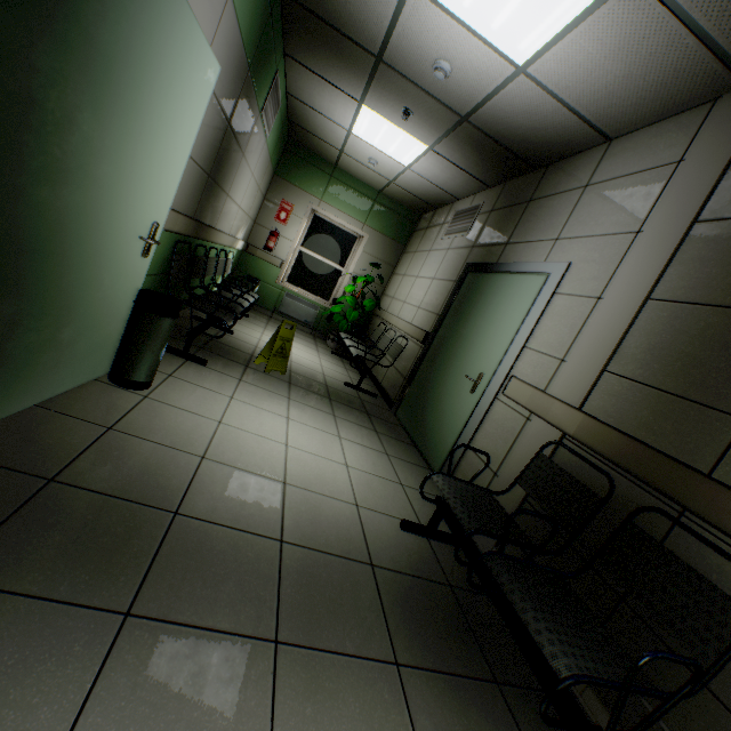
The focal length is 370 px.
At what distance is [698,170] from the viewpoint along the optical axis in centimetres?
221

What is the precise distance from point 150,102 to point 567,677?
2.77 metres

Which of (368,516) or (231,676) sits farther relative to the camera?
(368,516)

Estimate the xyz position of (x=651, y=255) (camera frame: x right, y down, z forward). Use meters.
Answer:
(1.78, -0.68, 2.27)

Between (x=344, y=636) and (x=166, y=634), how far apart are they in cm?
66

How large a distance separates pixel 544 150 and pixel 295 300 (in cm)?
527

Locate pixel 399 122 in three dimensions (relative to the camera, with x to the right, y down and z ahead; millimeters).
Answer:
(409, -2947, 4438)

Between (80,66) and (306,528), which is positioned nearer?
(80,66)

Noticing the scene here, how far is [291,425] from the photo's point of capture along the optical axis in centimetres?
309

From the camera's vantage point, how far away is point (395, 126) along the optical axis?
15.0ft

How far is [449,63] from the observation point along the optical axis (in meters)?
3.09

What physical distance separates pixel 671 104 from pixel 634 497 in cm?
262

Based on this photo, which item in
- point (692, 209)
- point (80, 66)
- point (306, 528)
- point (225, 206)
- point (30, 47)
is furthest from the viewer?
point (225, 206)

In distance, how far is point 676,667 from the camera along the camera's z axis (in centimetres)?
146

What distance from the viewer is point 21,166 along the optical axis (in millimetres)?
1207

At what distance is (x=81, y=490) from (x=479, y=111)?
4236 mm

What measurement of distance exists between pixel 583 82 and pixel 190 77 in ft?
8.71

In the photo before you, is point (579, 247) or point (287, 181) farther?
point (287, 181)

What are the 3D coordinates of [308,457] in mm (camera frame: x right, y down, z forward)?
(-418, 680, 2701)

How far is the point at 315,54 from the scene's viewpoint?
388 centimetres

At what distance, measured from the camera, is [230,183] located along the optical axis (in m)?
4.31

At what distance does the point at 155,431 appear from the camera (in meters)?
2.14

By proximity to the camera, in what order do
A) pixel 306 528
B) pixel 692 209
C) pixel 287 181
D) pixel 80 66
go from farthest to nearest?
1. pixel 287 181
2. pixel 692 209
3. pixel 306 528
4. pixel 80 66
